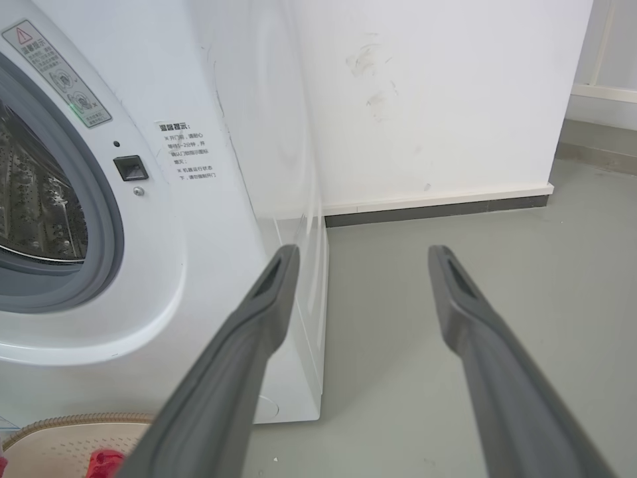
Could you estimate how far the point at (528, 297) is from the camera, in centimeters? ~68.7 cm
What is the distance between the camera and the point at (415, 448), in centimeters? ~50.3 cm
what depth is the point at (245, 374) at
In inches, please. ~2.9 in
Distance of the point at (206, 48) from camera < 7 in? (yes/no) No
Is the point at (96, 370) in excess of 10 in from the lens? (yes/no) Yes
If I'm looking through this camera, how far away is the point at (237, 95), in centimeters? ~29.0 cm
